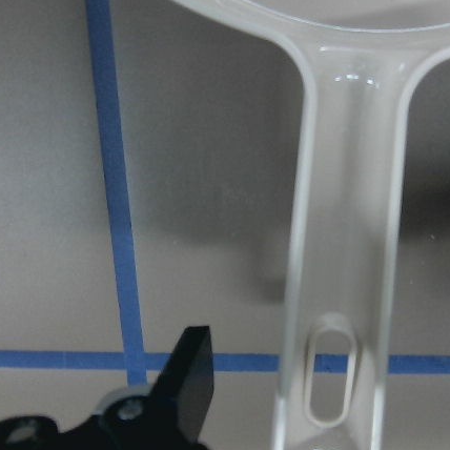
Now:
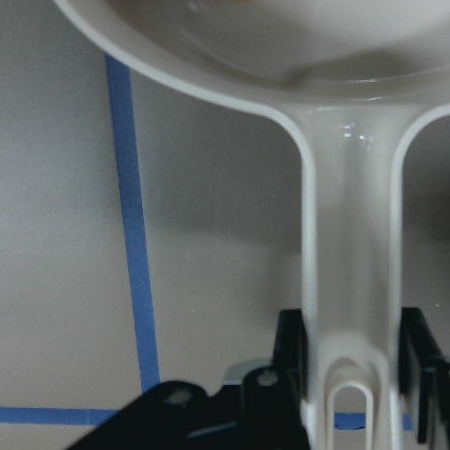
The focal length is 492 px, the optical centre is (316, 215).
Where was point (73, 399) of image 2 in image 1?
[48, 340]
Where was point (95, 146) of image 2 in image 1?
[70, 62]
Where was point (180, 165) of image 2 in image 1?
[162, 83]
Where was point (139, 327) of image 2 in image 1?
[118, 261]
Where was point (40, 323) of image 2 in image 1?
[12, 257]
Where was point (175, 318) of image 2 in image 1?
[156, 251]
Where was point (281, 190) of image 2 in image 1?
[269, 111]
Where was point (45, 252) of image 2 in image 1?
[18, 179]
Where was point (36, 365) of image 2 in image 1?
[8, 303]
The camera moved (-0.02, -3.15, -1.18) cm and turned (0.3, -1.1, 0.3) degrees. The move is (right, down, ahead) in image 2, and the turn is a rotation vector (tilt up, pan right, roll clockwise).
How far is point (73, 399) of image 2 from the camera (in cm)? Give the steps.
In image 1: (48, 340)
Lens distortion: small
Without the rotation = (48, 340) rotated by (-0.3, 1.1, -0.3) degrees = (60, 343)
Disparity in y = 343 − 399 = -56 px
Pixels from centre = 343 − 215 = 128 px
Depth = (focal length × move down − pixels from centre × move ahead) ÷ disparity = (492 × (-3.15) − 128 × (-1.18)) ÷ (-56) = (-1549.8 − (-151.04)) ÷ (-56) = -1398.76 ÷ (-56) = 25.0 cm
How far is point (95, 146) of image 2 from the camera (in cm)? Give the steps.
In image 1: (70, 62)
Lens distortion: small
Without the rotation = (70, 62) rotated by (-0.3, 1.1, -0.3) degrees = (81, 67)
Disparity in y = 67 − 146 = -79 px
Pixels from centre = 67 − 215 = -148 px
Depth = (focal length × move down − pixels from centre × move ahead) ÷ disparity = (492 × (-3.15) − (-148) × (-1.18)) ÷ (-79) = (-1549.8 − 174.64) ÷ (-79) = -1724.44 ÷ (-79) = 21.8 cm
